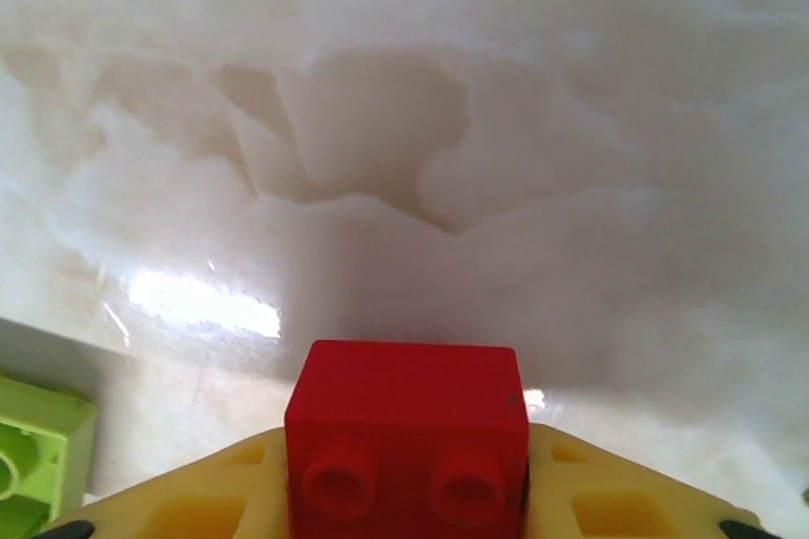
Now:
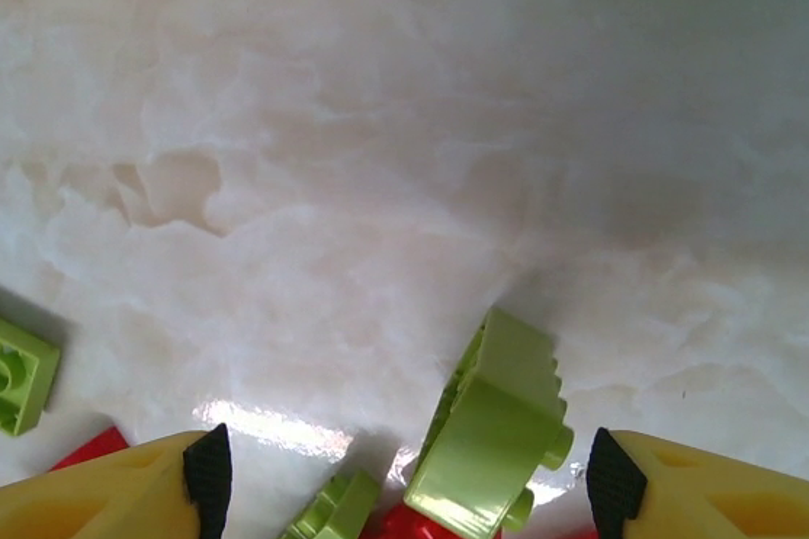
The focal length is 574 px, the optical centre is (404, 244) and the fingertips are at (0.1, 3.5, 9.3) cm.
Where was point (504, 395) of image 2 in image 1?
out of view
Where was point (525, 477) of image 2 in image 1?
out of view
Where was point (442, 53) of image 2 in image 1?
out of view
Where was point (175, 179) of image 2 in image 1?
[363, 111]
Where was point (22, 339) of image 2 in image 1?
[21, 403]
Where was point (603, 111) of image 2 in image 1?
out of view
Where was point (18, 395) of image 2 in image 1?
[36, 486]
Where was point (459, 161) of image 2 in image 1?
out of view
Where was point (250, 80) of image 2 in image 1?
out of view
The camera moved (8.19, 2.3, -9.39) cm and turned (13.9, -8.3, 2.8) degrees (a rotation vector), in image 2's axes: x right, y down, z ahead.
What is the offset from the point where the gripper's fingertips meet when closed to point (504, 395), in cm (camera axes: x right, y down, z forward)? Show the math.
Match in image 1: out of view, so can't triangulate
Depth by eye: about 12.1 cm
Right of the camera = (x - centre x) * depth / focal length = (504 - 404) * 12.1 / 574 = 2.1 cm
Down from the camera = (y - centre y) * depth / focal length = (395 - 244) * 12.1 / 574 = 3.2 cm
Offset = (right, down, depth) - fingertips = (2.1, 3.2, 12.1) - (0.1, 3.5, 9.3) = (2.0, -0.3, 2.8) cm
Between the fingers? no
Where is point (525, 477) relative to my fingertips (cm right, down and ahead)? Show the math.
Match in image 1: out of view, so can't triangulate
Depth by eye: about 12.1 cm
Right of the camera = (x - centre x) * depth / focal length = (525 - 404) * 12.1 / 574 = 2.6 cm
Down from the camera = (y - centre y) * depth / focal length = (477 - 244) * 12.1 / 574 = 4.9 cm
Offset = (right, down, depth) - fingertips = (2.6, 4.9, 12.1) - (0.1, 3.5, 9.3) = (2.5, 1.4, 2.8) cm
Between the fingers? no
